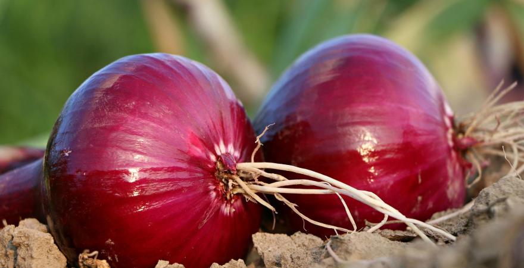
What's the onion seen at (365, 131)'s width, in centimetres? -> 7.4 centimetres.
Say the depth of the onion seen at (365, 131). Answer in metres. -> 0.270 metres.
